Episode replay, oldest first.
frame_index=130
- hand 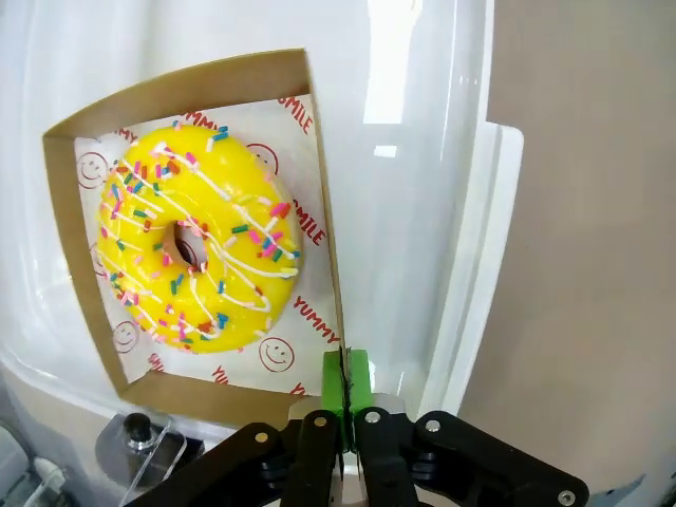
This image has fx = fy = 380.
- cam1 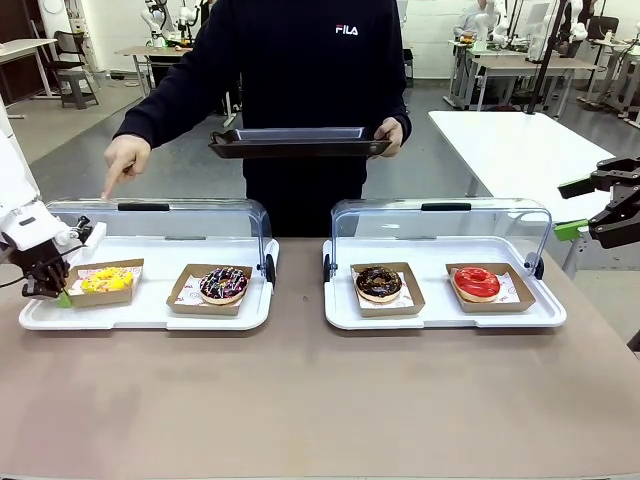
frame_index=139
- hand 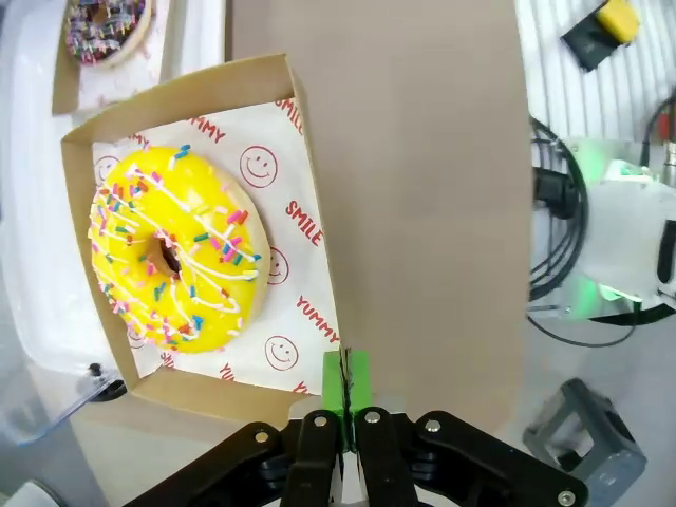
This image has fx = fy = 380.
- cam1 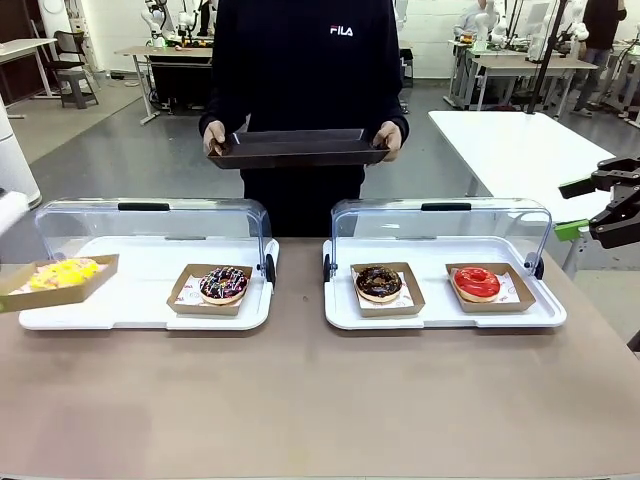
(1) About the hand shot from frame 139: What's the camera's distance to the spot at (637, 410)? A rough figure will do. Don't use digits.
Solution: one hundred twenty centimetres
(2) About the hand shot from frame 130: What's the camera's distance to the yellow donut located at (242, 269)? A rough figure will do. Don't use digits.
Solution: thirteen centimetres
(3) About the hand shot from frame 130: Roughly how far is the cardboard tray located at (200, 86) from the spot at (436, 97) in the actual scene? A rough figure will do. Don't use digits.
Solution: nine centimetres
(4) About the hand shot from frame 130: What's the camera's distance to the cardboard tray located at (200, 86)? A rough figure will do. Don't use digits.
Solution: thirteen centimetres
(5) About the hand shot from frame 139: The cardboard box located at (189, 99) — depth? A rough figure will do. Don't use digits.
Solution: fourteen centimetres
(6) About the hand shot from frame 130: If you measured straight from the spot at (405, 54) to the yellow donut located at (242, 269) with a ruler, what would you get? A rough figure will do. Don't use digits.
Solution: ten centimetres
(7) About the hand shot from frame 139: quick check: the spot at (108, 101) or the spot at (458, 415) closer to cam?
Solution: the spot at (108, 101)
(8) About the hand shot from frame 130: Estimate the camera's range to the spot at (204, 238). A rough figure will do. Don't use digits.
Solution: thirteen centimetres
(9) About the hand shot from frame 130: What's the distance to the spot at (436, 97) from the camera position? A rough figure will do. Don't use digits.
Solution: thirteen centimetres
